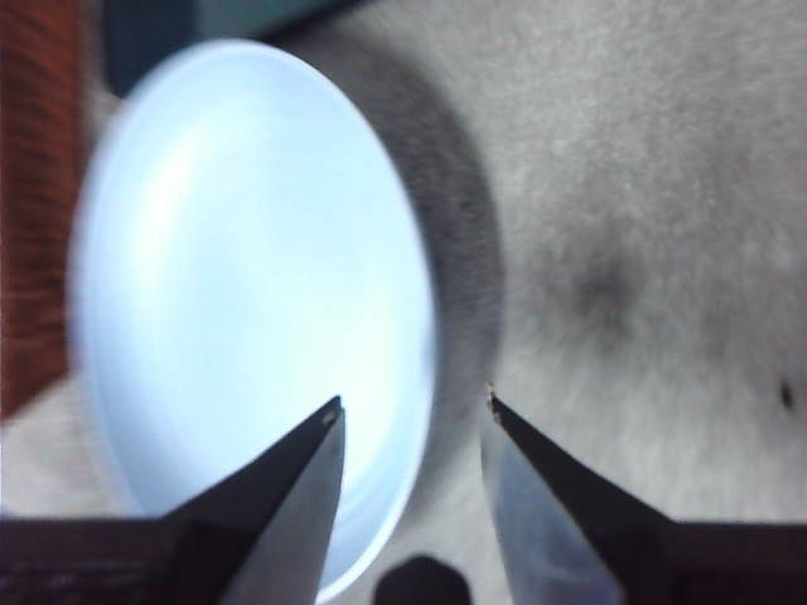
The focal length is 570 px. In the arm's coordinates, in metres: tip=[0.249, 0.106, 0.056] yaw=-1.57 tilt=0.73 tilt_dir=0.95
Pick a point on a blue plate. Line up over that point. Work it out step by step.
Blue plate: at (241, 304)
Where the gripper would land: (519, 409)
Error right in the image ≈ -0.117 m
Error up in the image ≈ 0.030 m
Image right, in the arm's axes = (cos(yaw), sin(yaw)) = (cos(-1.57), sin(-1.57)) = (0.001, -1.000)
Image up, in the arm's axes = (-sin(yaw), cos(yaw)) = (1.000, 0.001)
Move = error right · image right + error up · image up = -0.117 · (0.001, -1.000) + 0.030 · (1.000, 0.001) = (0.030, 0.117) m
Goal = tip + move = (0.249, 0.106) + (0.030, 0.117) = (0.279, 0.223) m
Distance to move = √(0.030² + 0.117²) = 0.121 m
Already lined up (within 0.02 m)? 0.121 ≥ 0.02, so no
